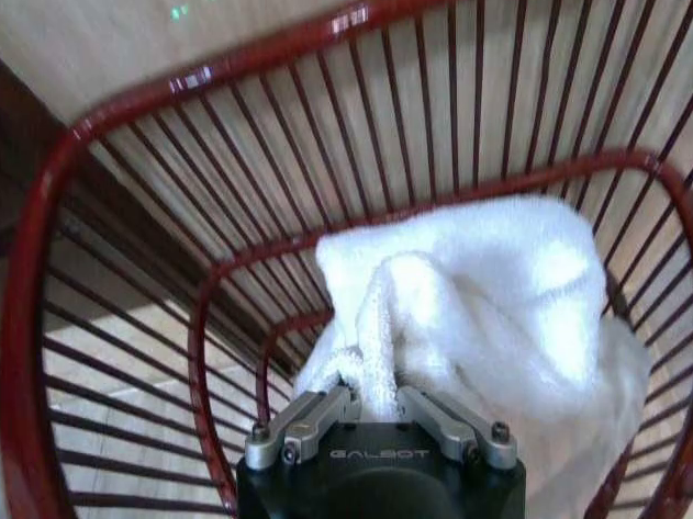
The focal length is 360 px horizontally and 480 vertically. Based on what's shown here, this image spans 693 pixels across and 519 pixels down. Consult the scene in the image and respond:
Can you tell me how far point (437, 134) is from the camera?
288mm

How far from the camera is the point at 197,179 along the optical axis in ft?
0.96

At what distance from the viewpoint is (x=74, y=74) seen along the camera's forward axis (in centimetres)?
24.1

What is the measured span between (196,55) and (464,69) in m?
0.18

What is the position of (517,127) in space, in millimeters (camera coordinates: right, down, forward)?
(140, -81, 292)

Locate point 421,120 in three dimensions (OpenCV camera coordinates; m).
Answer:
(0.058, -0.081, 0.277)

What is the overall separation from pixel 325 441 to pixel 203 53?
208 mm

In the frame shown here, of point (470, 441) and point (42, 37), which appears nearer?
point (470, 441)

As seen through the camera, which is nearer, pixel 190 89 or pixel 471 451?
pixel 471 451

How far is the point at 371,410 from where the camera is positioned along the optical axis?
0.17m

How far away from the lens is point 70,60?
0.24m

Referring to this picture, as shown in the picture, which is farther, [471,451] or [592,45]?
[592,45]

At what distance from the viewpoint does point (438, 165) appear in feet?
1.02

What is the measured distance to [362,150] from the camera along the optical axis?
29.0cm

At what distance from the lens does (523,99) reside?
10.76 inches

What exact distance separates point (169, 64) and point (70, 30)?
0.06m
